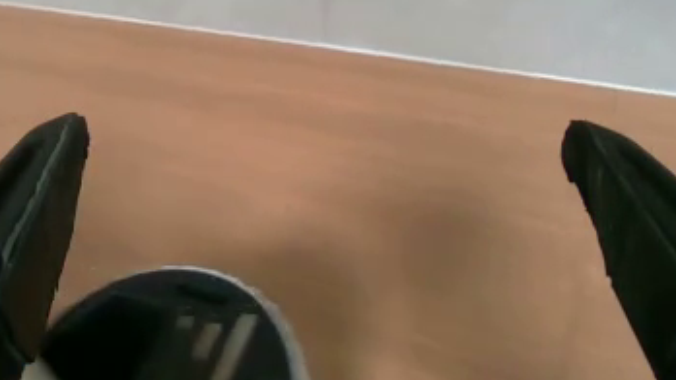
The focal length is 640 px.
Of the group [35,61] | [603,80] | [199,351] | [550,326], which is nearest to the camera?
[199,351]

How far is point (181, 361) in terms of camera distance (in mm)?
293

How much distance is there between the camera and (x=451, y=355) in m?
0.501

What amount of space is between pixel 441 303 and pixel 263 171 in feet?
0.754

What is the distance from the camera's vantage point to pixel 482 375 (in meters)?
0.489

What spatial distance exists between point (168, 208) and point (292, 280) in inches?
6.45

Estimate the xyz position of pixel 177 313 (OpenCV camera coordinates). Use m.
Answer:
(-0.079, 0.060, 0.308)

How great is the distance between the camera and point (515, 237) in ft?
1.837

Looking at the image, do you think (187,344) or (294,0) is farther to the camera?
(294,0)

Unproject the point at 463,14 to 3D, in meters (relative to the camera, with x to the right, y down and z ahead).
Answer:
(0.129, -0.184, 0.663)

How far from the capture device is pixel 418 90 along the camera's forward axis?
706 millimetres

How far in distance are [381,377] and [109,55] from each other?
1.955 feet

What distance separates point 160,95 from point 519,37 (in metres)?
0.422

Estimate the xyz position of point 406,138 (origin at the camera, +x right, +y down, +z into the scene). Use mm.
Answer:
(69, -54, 657)

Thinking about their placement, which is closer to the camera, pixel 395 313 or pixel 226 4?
pixel 395 313

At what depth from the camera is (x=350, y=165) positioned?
0.641 meters

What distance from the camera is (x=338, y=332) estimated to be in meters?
0.517

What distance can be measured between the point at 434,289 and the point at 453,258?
0.035 metres

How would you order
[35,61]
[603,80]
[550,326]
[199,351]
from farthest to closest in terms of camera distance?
[35,61]
[603,80]
[550,326]
[199,351]

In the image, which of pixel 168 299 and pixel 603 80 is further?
pixel 603 80

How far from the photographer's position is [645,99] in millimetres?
652

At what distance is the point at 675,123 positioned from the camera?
0.625 m

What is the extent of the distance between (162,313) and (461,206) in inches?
13.56
